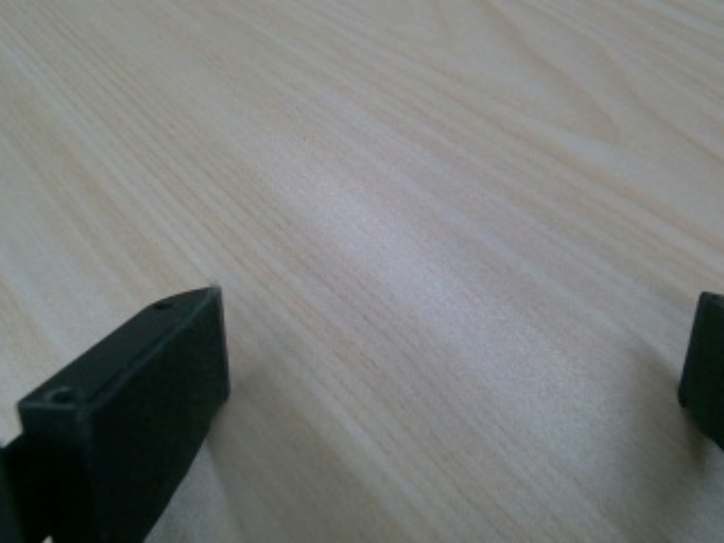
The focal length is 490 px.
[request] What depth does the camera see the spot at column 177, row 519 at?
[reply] Around 3.6 in.
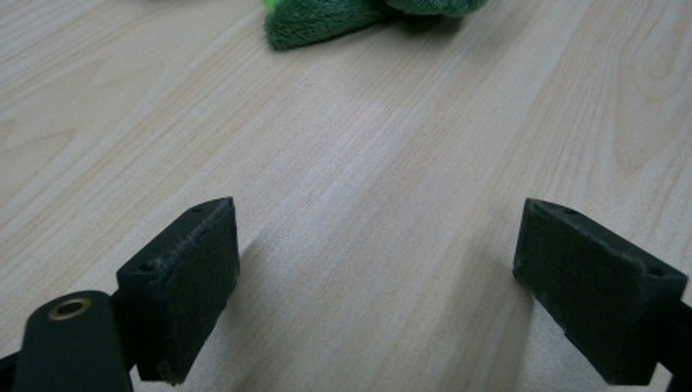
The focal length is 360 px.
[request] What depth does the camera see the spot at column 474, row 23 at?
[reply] Around 6.1 in.
